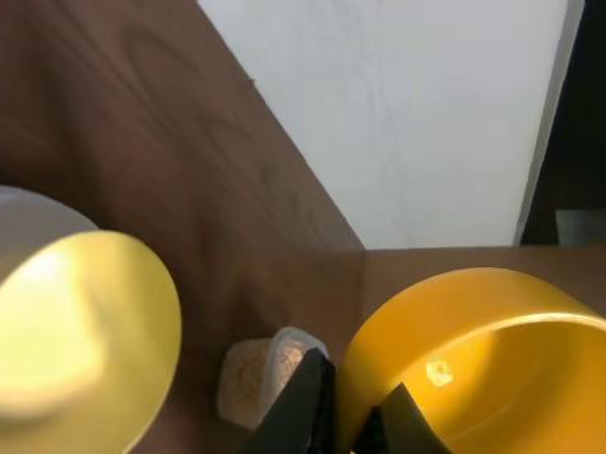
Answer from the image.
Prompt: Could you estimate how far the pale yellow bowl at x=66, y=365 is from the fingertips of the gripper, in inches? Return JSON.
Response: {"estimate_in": 8.4}

